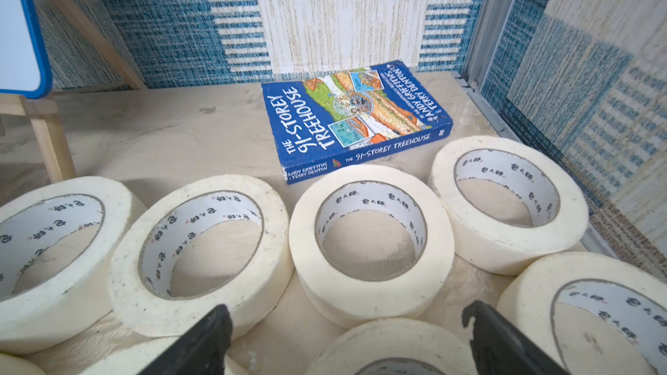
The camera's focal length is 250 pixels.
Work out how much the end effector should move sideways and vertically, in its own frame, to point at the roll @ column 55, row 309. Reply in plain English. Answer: You'd move 17.7cm left and 4.3cm down.
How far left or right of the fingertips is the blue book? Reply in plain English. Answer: For the blue book: 0.8cm left.
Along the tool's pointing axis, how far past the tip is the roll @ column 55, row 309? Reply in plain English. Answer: About 3.6cm.
